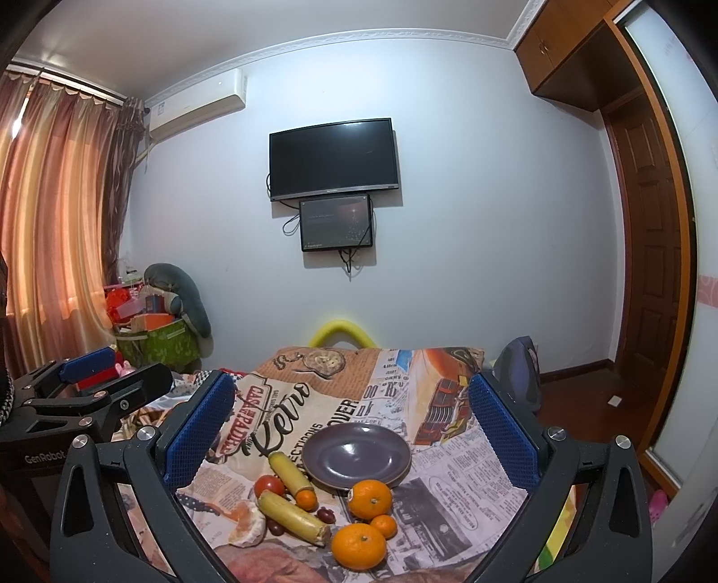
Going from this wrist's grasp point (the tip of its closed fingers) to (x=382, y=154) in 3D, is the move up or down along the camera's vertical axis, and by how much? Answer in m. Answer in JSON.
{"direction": "up", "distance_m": 0.821}

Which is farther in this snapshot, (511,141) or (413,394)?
(511,141)

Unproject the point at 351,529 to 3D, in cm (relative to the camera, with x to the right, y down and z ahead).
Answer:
(0.1, 27.8, 24.6)

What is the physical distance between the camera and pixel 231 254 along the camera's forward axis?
1.626m

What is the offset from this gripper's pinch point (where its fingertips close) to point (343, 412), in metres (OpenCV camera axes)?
(-0.016, 0.235, 0.486)

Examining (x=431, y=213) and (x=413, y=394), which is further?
(x=431, y=213)

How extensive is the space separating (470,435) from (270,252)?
144.5cm

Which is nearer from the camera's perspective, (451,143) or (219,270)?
(451,143)

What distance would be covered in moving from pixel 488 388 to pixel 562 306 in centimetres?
191.2

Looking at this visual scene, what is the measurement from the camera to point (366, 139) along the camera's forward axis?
4.481 feet

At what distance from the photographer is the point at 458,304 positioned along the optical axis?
152.6 centimetres

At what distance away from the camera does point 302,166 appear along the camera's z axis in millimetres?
1423

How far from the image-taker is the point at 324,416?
600 millimetres

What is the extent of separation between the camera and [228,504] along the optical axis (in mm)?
311

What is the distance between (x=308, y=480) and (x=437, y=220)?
1426 mm

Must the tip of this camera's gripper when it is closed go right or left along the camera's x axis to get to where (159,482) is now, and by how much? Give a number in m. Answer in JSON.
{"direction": "left", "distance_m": 0.050}

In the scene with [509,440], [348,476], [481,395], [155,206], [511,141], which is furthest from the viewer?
[155,206]

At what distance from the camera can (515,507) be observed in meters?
0.263

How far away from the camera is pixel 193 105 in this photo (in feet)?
4.444

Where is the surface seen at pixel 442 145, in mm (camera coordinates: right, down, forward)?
(540, -887, 1391)

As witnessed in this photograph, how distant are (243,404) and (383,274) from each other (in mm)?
1112

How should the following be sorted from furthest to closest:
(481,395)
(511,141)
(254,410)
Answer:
(511,141) > (254,410) > (481,395)

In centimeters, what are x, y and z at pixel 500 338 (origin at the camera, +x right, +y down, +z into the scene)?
(92.9, 25.7, 153.0)

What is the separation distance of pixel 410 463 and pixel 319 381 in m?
0.375

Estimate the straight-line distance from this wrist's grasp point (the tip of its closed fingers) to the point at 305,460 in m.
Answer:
0.385

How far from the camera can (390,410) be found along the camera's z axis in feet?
1.985

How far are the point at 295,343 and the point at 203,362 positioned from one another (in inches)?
29.78
